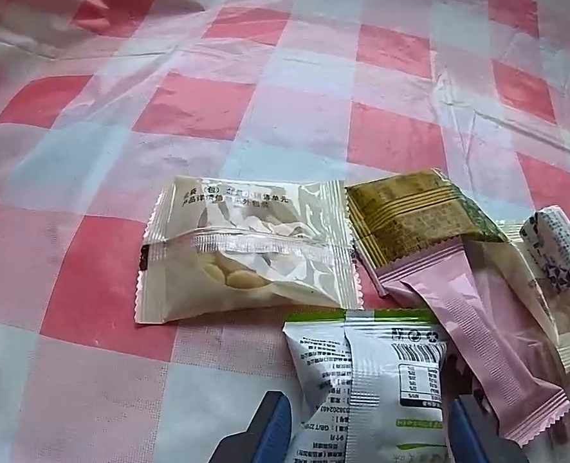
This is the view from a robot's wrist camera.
Input: Which is nearer to the camera, would you say: the red-and-white checked tablecloth near <375, 48> or the small blue-and-white wrapped sweet near <558, 248>? Tell me briefly.
Output: That's the small blue-and-white wrapped sweet.
Input: Which has the lower depth value, point <203, 18> or the olive-yellow packet near <408, 215>? Tell me briefly.
Output: The olive-yellow packet near <408, 215>, it seems.
Input: Estimate the camera's range to the long pink packet near <477, 332>. (in cm) Tell me briefly.
Output: Around 11.8 cm.
Input: what is distance of point <399, 203> to the camera
(in cm) Tell me briefly.
Output: It's about 16.2 cm away.
Input: Which one is closer up, point <531, 108> or the grey-and-green packet near <368, 422>? Tell me briefly.
Output: The grey-and-green packet near <368, 422> is in front.
Input: What is the distance between the camera and point <491, 386>? (in cm) Tell me briefly.
Output: 10.9 cm from the camera.
Input: What's the camera's distance to point <336, 272>? (in cm) Tell me briefly.
Output: About 14.5 cm from the camera.
